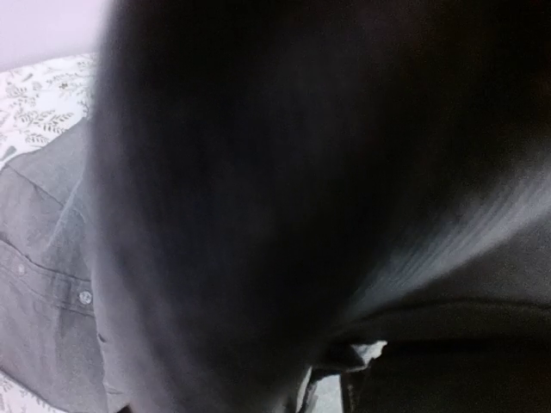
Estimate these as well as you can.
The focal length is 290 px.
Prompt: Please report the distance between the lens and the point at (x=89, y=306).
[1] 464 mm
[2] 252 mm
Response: 2

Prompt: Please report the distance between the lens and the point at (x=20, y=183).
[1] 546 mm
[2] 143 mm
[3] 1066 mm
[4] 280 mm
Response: 4

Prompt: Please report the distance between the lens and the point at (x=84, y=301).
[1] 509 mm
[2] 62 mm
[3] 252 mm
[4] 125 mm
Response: 3

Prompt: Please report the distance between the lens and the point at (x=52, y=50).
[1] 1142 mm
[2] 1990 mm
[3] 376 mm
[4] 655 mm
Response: 3

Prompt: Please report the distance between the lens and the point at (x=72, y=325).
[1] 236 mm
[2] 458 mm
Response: 1

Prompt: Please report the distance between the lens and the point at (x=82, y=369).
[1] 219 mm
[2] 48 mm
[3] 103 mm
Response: 1

